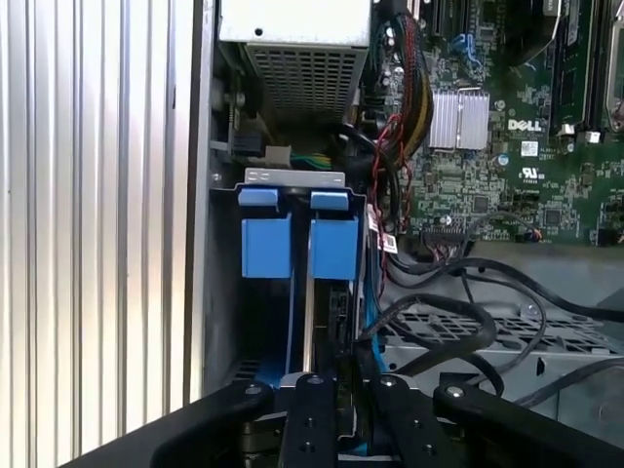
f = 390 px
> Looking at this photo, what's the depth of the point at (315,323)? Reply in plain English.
The distance from the camera to the point at (315,323) comes out to 177 mm.
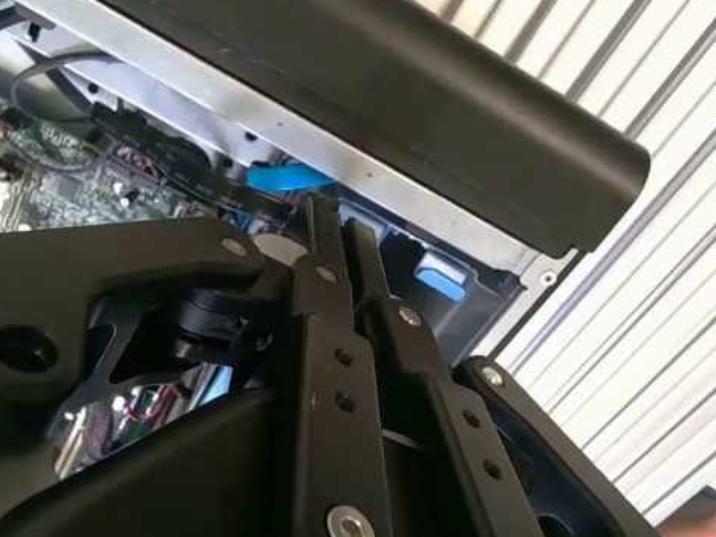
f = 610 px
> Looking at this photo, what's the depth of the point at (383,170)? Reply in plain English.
The distance from the camera to the point at (383,170) comes out to 167 mm.
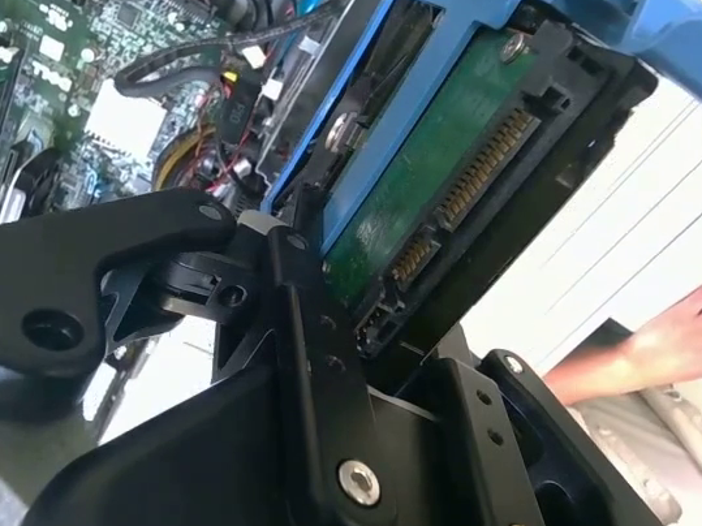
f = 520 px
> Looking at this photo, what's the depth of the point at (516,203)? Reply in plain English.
The distance from the camera to the point at (516,203) comes out to 95 mm.
